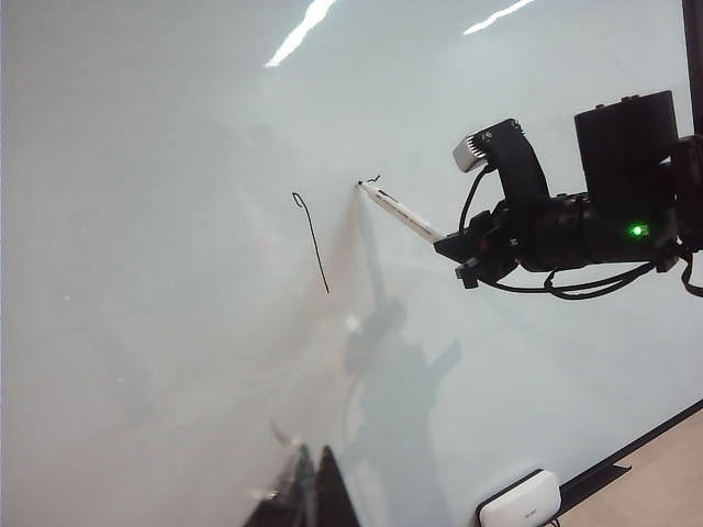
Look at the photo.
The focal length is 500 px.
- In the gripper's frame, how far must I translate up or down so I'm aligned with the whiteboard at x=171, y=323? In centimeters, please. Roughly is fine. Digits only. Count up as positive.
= -21
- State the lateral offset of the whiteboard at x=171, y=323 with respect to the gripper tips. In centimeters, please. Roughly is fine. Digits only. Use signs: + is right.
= -18
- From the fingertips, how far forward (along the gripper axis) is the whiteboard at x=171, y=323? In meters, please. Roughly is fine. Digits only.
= 0.34
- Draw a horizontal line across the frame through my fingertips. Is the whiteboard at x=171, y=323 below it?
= no
